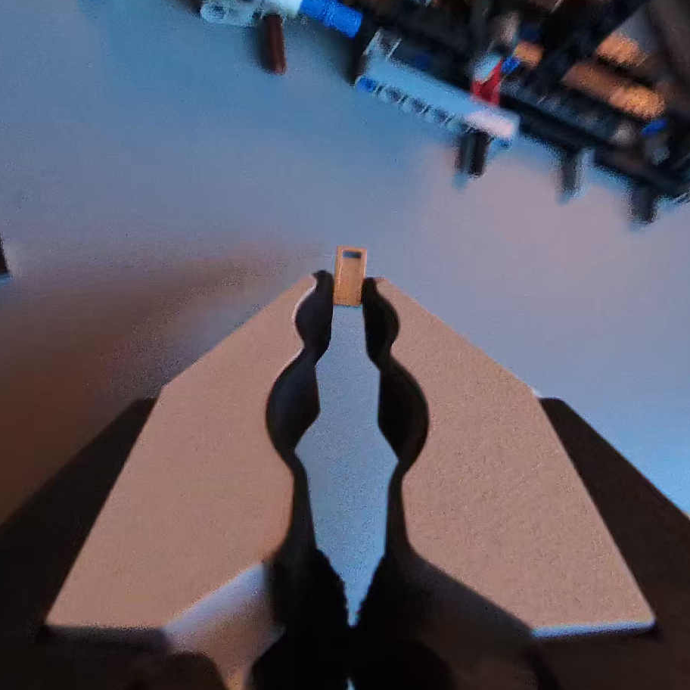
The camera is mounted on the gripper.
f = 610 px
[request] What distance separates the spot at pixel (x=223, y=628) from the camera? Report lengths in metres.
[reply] 0.07
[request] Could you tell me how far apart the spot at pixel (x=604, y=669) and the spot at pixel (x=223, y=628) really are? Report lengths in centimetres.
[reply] 4
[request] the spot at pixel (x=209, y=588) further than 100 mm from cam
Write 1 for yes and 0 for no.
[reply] 0
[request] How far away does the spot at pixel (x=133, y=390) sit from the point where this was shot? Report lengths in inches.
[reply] 6
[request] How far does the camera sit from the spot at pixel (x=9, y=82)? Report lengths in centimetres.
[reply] 15
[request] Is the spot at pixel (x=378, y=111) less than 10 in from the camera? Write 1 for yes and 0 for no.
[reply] 1
